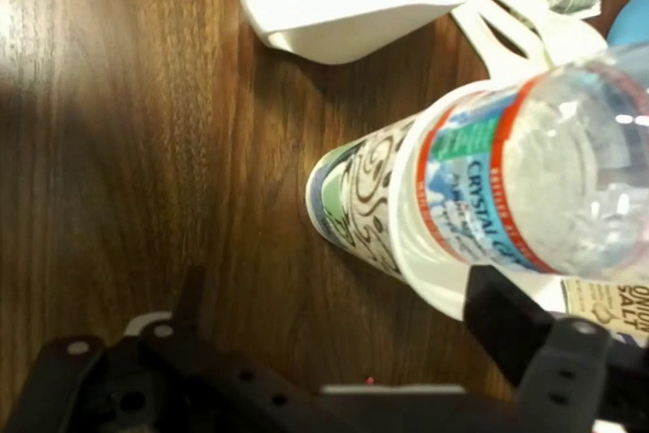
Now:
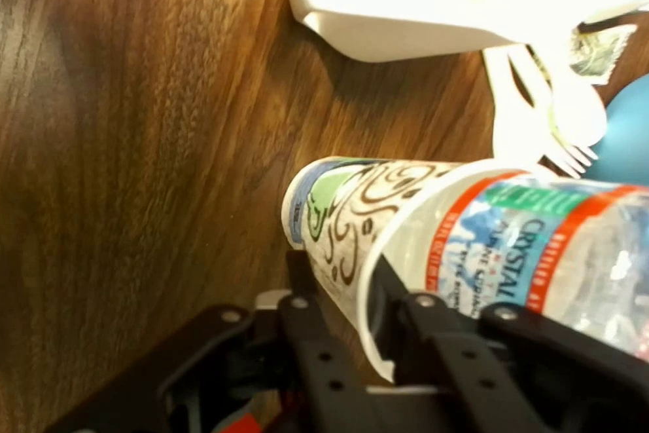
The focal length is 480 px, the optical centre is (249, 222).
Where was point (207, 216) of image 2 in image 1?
[237, 238]
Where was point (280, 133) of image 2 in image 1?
[284, 148]
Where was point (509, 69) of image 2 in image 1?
[488, 28]
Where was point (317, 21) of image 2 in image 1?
[286, 41]
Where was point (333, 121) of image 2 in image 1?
[330, 125]
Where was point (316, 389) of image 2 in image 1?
on the gripper
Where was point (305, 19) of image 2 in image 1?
[274, 44]
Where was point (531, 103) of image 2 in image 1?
[523, 55]
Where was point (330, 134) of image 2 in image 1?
[331, 137]
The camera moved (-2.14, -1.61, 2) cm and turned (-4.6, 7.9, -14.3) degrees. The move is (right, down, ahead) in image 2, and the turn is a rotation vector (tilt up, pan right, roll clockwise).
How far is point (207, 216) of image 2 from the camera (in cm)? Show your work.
In image 1: (237, 238)
Lens distortion: small
With the camera's turn undone = (237, 238) rotated by (4.6, -7.9, 14.3) degrees = (172, 188)
Parallax in x = 172 − 207 = -35 px
Pixels from centre = 172 − 249 = -77 px
Depth = (focal length × move right − pixels from centre × move ahead) ÷ parallax = (480 × (-2.14) − (-77) × 2) ÷ (-35) = (-1027.2 − (-154)) ÷ (-35) = -873.2 ÷ (-35) = 24.9 cm
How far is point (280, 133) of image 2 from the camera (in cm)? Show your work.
In image 1: (284, 148)
Lens distortion: small
With the camera's turn undone = (284, 148) rotated by (4.6, -7.9, 14.3) degrees = (241, 111)
Parallax in x = 241 − 280 = -39 px
Pixels from centre = 241 − 249 = -8 px
Depth = (focal length × move right − pixels from centre × move ahead) ÷ parallax = (480 × (-2.14) − (-8) × 2) ÷ (-39) = (-1027.2 − (-16)) ÷ (-39) = -1011.2 ÷ (-39) = 25.9 cm
